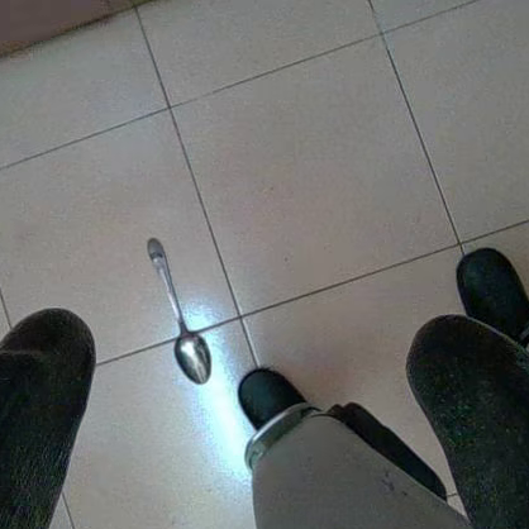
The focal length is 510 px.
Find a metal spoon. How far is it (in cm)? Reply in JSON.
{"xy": [190, 356], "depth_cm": 65.4}
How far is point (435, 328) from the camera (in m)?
0.096
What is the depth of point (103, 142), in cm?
66.1
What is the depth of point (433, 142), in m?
0.631
